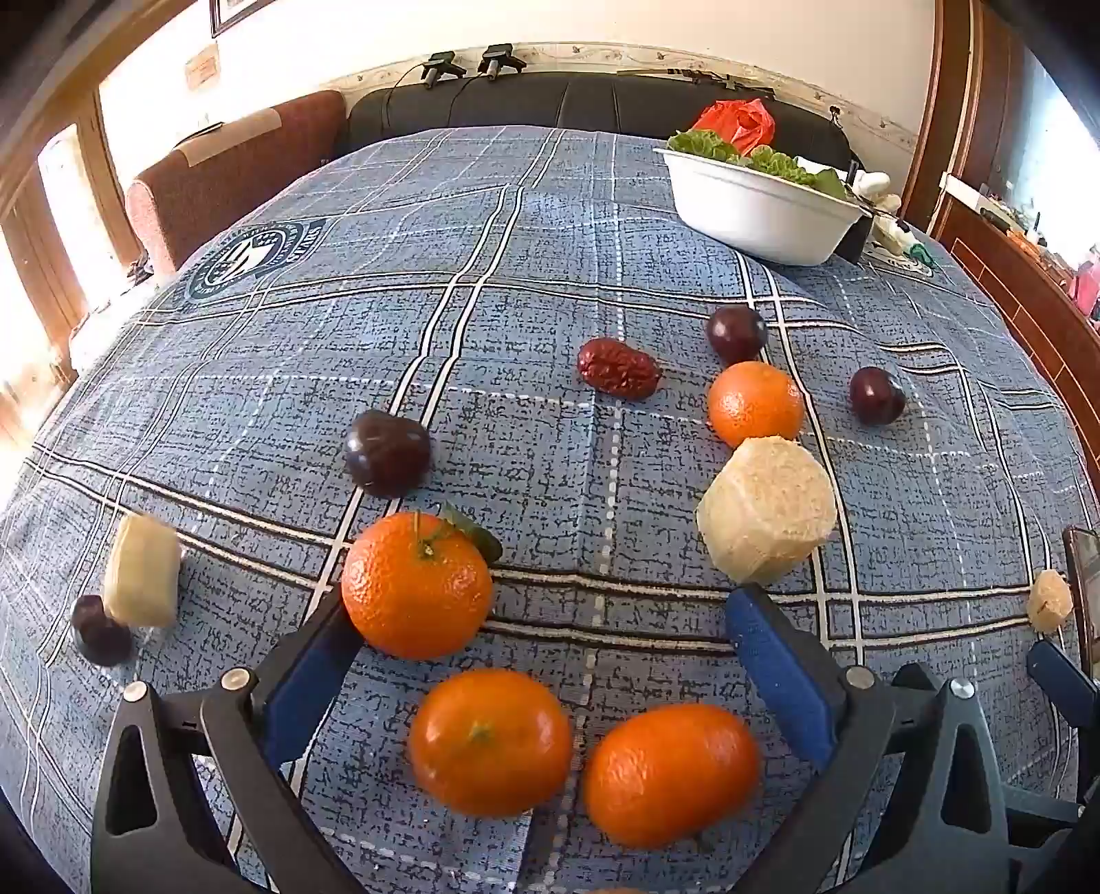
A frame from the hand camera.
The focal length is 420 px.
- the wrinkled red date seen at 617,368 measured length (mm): 31
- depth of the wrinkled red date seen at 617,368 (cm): 14.8
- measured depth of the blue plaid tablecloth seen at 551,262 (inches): 8.6
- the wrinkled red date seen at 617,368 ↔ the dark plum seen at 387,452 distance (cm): 8.4
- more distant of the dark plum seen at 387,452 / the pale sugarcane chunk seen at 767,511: dark plum
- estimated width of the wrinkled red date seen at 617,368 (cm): 2.0
